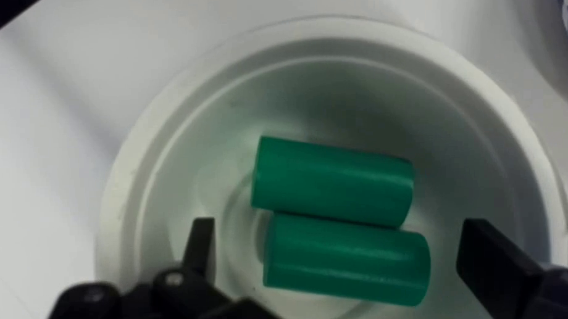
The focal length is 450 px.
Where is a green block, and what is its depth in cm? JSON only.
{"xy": [352, 260], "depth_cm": 17.3}
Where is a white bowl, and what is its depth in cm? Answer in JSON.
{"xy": [338, 81], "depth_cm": 16.4}
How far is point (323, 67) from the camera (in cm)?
15.6
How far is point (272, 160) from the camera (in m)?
0.178
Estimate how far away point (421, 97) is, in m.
0.164
